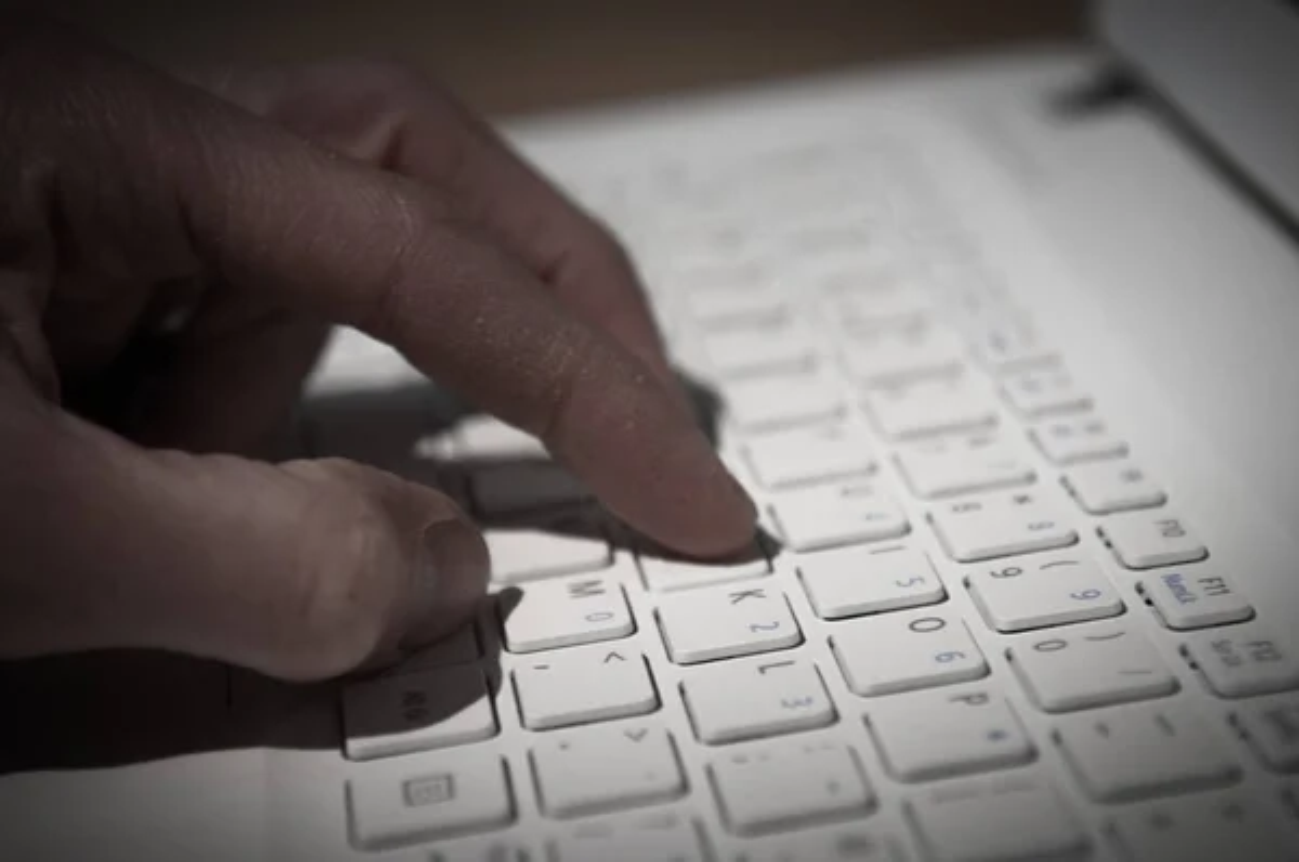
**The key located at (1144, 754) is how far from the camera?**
It's roughly 0.200 m from the lens.

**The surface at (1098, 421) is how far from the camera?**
It's roughly 0.245 m from the lens.

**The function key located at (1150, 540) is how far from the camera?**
It's roughly 0.225 m from the lens.

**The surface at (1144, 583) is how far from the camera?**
It's roughly 0.220 m from the lens.

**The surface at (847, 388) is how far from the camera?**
It's roughly 0.255 m from the lens.

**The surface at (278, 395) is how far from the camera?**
It's roughly 0.249 m from the lens.

